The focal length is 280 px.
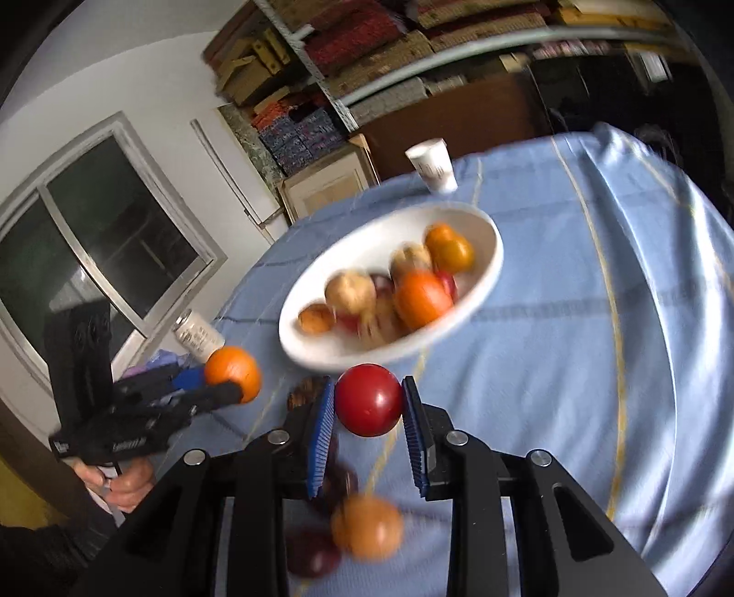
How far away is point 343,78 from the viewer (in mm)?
1000

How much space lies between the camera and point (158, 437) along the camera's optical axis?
122mm

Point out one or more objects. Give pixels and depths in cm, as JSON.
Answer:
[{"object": "round red fruit", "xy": [369, 401], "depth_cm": 11.1}]

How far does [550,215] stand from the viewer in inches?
10.52

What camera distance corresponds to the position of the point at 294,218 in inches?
64.06

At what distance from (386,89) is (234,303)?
1.196 m

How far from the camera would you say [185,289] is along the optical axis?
4.180ft

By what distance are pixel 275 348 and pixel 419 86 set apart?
4.254 feet

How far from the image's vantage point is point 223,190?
1350 millimetres

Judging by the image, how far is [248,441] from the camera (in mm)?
255

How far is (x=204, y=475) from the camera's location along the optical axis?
0.059 meters

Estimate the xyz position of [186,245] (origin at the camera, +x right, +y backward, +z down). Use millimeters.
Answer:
(-997, -1286, -370)

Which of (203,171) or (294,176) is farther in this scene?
(294,176)

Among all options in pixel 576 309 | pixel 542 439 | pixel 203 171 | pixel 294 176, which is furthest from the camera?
pixel 294 176

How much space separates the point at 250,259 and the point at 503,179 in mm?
1452

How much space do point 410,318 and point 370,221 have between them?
1.175 feet

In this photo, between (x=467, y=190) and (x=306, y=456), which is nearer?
(x=306, y=456)

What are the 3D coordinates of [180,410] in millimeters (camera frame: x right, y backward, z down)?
(-122, -145, 63)
